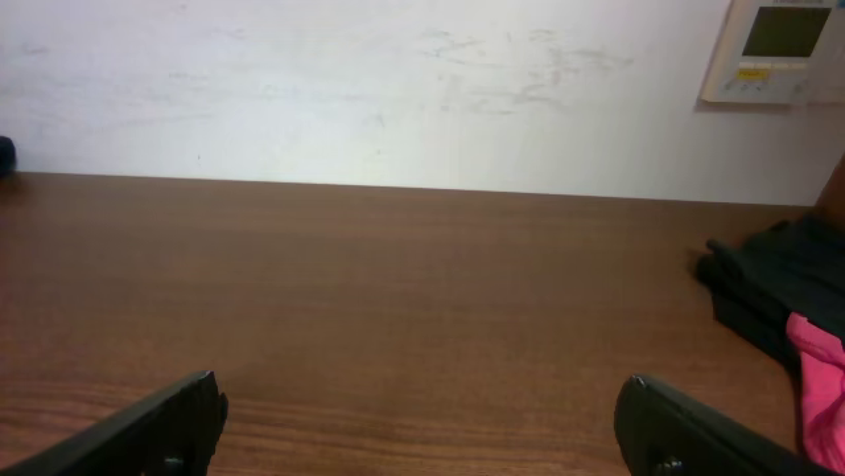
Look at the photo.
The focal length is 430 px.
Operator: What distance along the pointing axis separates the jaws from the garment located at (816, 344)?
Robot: About 19.7 centimeters.
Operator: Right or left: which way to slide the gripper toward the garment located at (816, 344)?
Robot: Right.
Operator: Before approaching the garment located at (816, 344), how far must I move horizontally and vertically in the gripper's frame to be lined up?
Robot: 30.8 centimeters to the right, 14.2 centimeters down.
